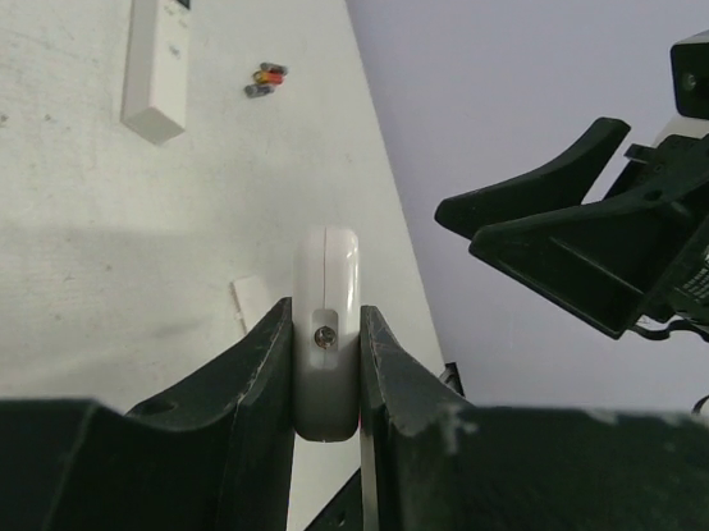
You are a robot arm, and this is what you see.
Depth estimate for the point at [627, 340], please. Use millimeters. 712
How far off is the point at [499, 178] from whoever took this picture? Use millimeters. 766
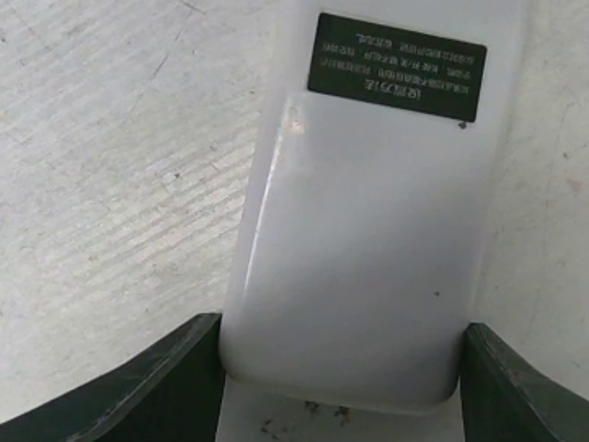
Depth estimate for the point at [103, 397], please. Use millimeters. 97
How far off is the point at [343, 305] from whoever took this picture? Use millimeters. 135
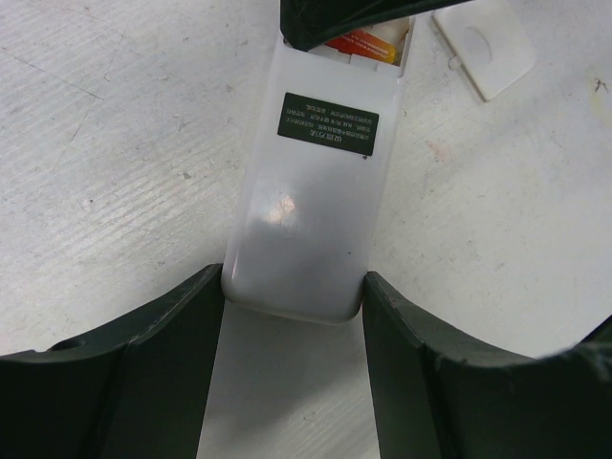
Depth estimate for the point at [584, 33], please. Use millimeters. 190
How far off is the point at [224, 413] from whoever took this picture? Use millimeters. 154
